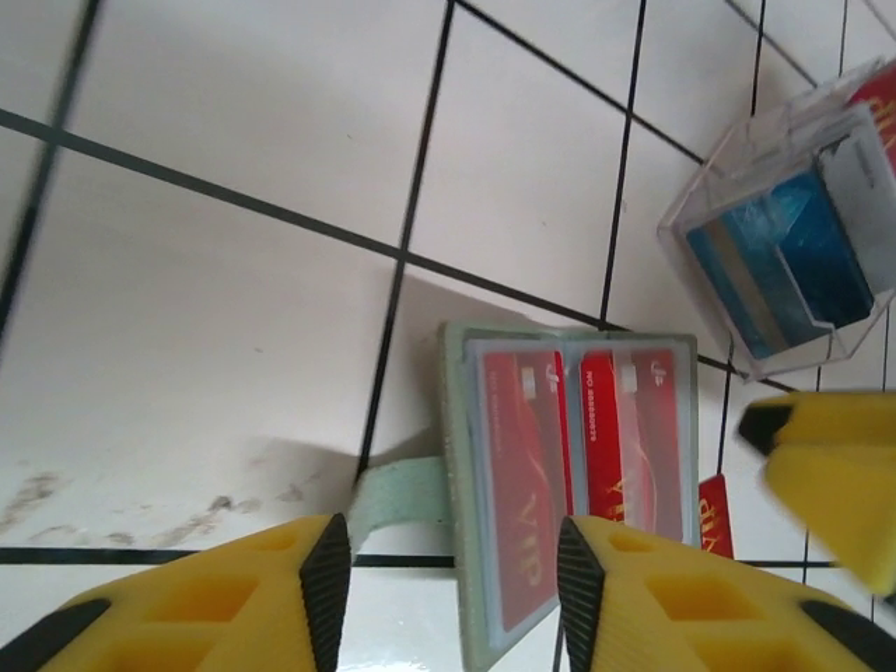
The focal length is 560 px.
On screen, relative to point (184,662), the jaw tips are higher.
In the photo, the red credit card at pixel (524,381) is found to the right of the gripper.
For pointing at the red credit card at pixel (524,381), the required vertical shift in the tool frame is down.
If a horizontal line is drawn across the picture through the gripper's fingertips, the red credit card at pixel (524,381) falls above it.
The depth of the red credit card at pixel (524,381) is 18.9 centimetres.
